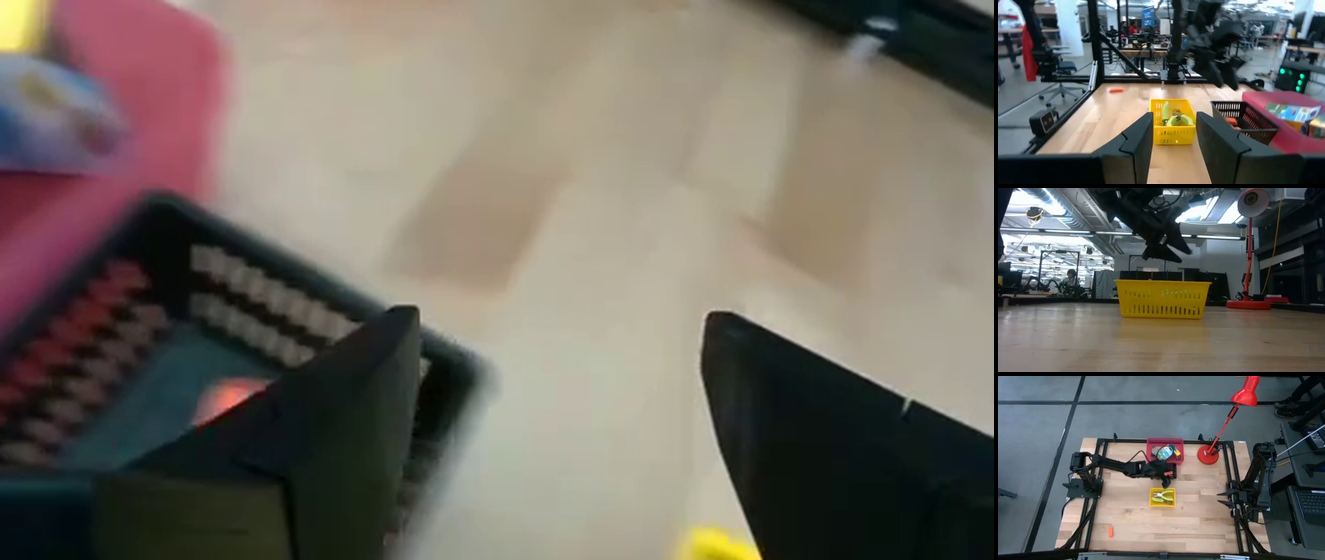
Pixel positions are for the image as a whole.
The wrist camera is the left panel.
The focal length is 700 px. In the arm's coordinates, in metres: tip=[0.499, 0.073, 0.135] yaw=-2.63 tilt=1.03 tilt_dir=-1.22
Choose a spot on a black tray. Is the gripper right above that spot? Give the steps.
Black tray: at (125, 360)
Going straight down, the gripper lands at: (411, 545)
Error right in the picture ≈ -0.095 m
Error up in the picture ≈ 0.044 m
Picture right, in the arm's axes = (cos(yaw), sin(yaw)) = (cos(-2.63), sin(-2.63)) = (-0.872, -0.490)
Picture up, in the arm's axes = (-sin(yaw), cos(yaw)) = (0.490, -0.872)
Move = error right × picture right + error up × picture up = -0.095 × (-0.872, -0.490) + 0.044 × (0.490, -0.872) = (0.104, 0.008) m
Target = tip + move = (0.499, 0.073) + (0.104, 0.008) = (0.603, 0.081) m
Length of the move = √(0.104² + 0.008²) = 0.104 m
Lined up (within 0.02 m)? 0.104 ≥ 0.02, so no
